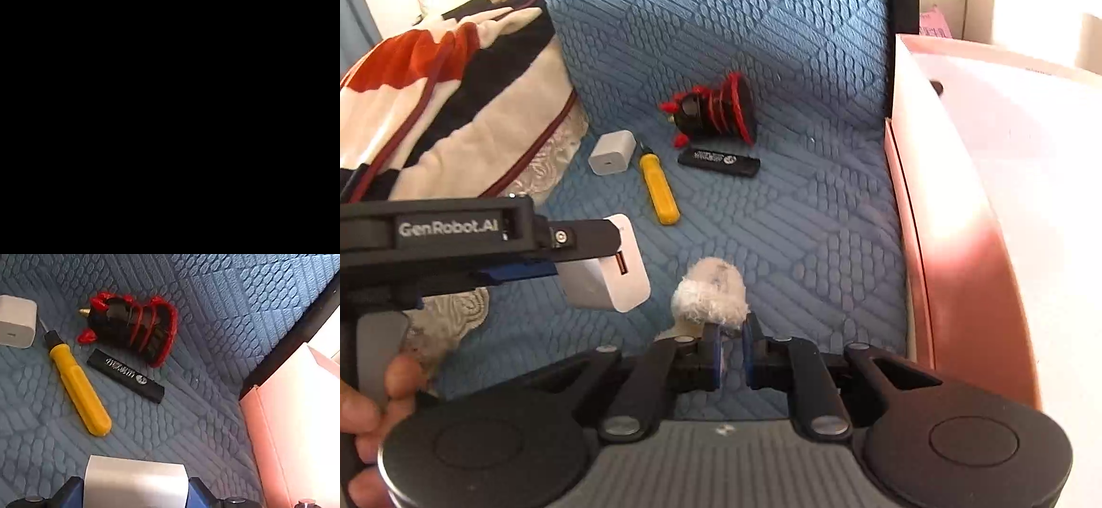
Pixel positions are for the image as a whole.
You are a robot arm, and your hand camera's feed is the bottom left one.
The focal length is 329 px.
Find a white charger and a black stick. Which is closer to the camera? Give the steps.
White charger: at (134, 505), depth: about 13.4 cm
Black stick: at (125, 369), depth: about 34.3 cm
Comparison: 13.4 < 34.3
Answer: white charger
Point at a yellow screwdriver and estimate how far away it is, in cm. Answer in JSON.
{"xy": [80, 390], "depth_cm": 28.9}
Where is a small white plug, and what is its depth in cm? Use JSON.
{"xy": [12, 322], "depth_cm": 27.9}
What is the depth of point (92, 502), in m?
0.13
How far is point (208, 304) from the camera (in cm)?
36.6
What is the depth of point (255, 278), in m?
0.34
